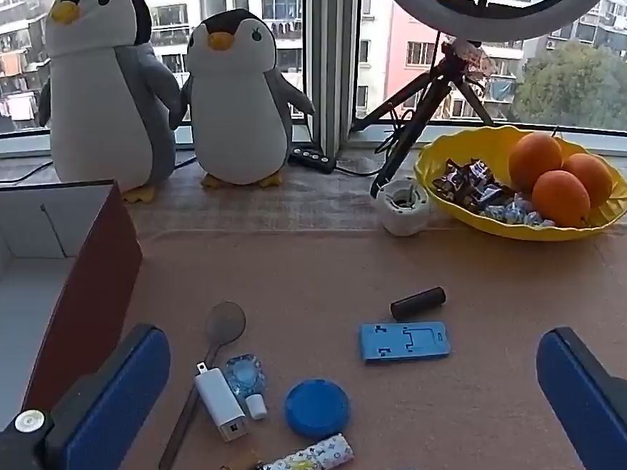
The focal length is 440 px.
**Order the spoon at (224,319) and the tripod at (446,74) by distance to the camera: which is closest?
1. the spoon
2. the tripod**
1.

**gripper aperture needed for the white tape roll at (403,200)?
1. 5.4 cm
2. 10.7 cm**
1.

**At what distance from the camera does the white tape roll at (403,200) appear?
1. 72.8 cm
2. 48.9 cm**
2.

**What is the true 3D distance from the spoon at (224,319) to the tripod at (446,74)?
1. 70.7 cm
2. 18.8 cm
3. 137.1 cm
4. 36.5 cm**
4.

